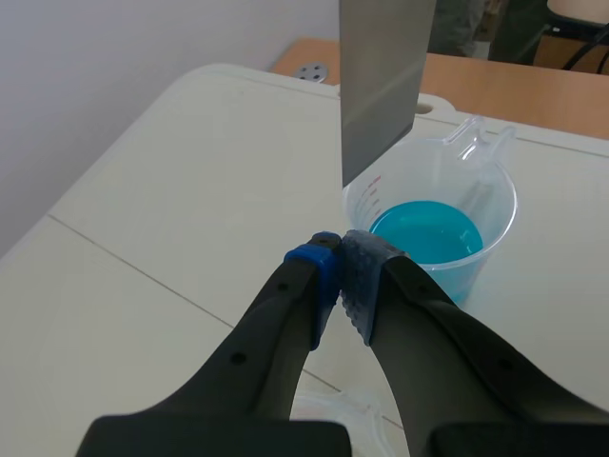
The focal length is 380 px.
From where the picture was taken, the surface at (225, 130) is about 416 millimeters away.
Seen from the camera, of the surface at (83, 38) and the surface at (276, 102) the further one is the surface at (83, 38).
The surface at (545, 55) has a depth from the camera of 809 millimeters.
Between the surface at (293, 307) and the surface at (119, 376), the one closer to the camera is the surface at (293, 307).
